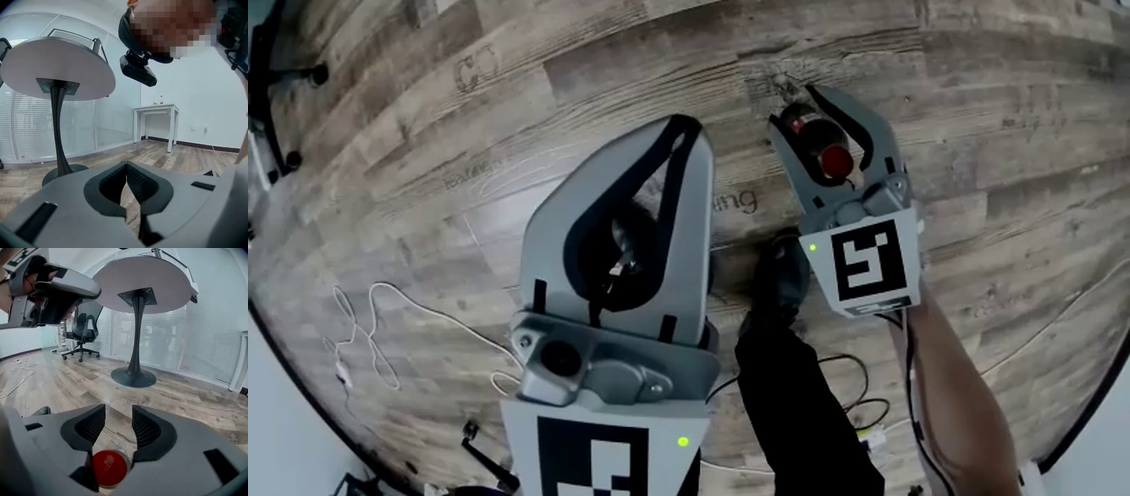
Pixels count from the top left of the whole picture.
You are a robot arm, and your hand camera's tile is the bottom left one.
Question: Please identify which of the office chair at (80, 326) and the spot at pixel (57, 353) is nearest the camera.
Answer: Out of the office chair at (80, 326) and the spot at pixel (57, 353), closest to the camera is the office chair at (80, 326).

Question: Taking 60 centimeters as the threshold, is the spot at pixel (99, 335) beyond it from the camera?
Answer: Yes.

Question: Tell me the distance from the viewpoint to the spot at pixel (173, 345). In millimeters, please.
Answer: The distance from the camera to the spot at pixel (173, 345) is 766 millimeters.

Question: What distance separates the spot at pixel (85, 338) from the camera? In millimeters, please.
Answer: The estimated depth of the spot at pixel (85, 338) from the camera is 993 millimeters.

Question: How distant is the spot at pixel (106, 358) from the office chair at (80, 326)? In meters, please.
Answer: The direct distance between the office chair at (80, 326) and the spot at pixel (106, 358) works out to 0.663 meters.

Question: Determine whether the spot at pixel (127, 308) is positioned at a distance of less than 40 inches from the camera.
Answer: Yes.

